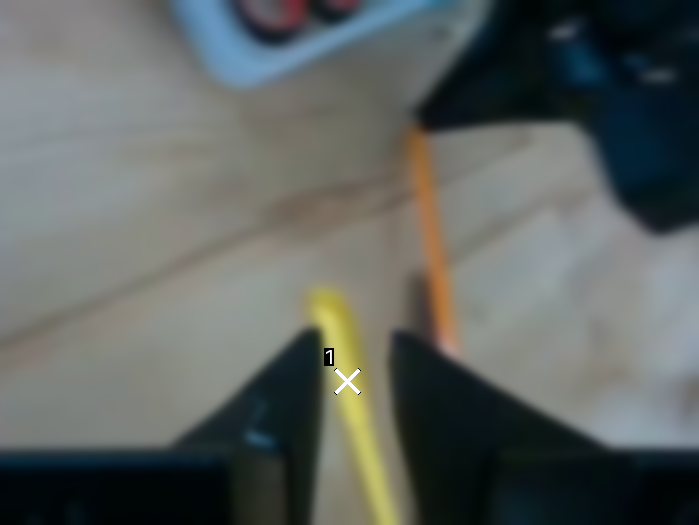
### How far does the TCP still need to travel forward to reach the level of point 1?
0.084 m

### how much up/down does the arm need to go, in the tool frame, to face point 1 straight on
down: 0.064 m

